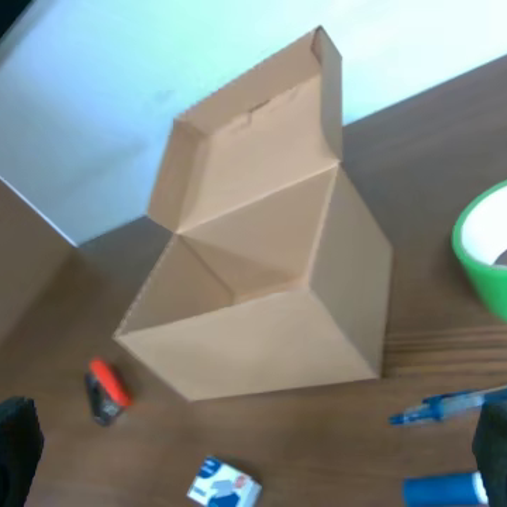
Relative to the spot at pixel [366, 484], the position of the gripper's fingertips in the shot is higher.
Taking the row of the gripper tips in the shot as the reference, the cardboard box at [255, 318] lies above it.
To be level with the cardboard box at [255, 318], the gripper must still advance 7.3 inches.
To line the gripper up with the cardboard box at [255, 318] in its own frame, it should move 0.1 inches left and 3.7 inches down.
